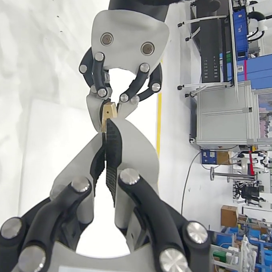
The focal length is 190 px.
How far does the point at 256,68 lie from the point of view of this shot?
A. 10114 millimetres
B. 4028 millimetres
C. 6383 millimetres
C
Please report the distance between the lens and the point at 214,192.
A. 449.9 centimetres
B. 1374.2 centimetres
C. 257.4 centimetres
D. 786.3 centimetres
A
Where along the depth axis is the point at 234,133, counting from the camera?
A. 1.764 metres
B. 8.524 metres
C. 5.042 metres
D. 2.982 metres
D
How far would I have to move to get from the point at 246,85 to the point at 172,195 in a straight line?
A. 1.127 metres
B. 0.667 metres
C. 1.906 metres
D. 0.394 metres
C
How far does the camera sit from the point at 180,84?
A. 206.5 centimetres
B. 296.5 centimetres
B
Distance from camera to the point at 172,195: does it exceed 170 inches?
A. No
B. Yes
A
